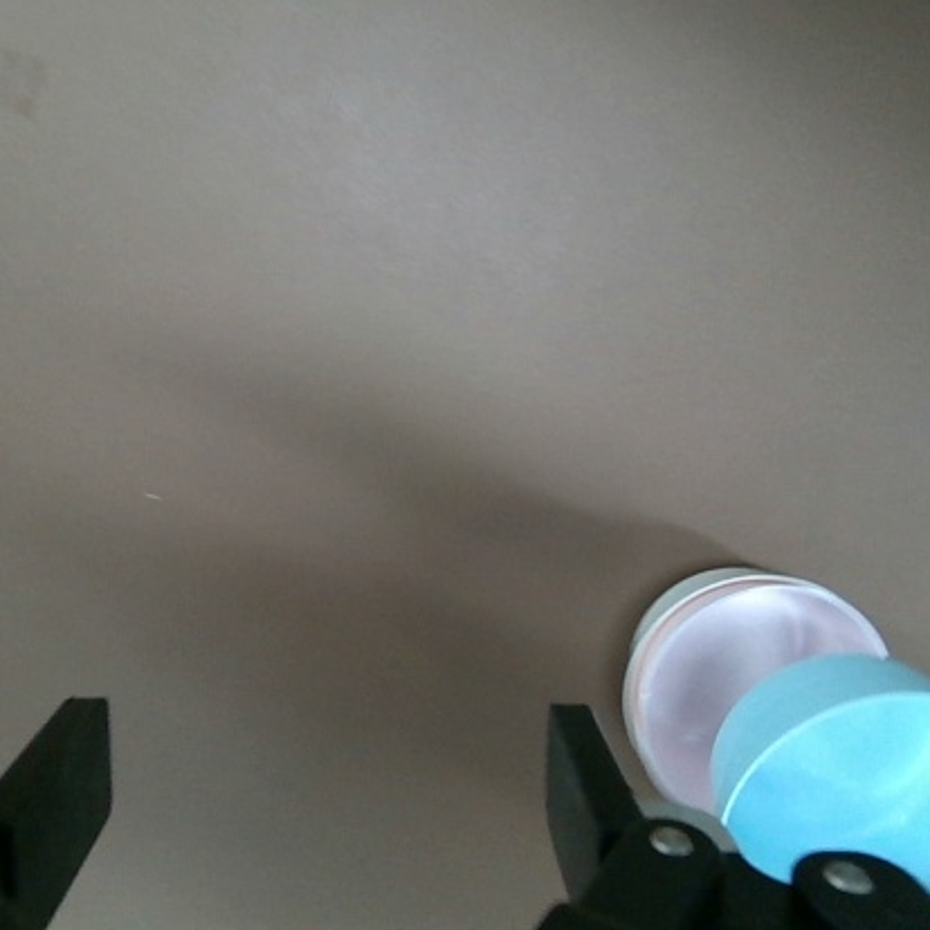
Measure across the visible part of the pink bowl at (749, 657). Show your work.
Real size: about 11.7 cm
Opposite edges: (638, 753), (816, 585)
Size in the image = sqrt((816 - 638)^2 + (753 - 585)^2) = 245 px
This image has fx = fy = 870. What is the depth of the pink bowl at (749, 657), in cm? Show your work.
Depth = focal length * real size / size in the image = 870 * 11.7 / 245 = 41.5 cm
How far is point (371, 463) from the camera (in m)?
0.446
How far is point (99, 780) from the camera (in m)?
0.150
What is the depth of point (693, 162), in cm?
41.2
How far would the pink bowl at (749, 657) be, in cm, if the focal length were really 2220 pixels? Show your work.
Depth = focal length * real size / size in the image = 2220 * 11.7 / 245 = 106.0 cm
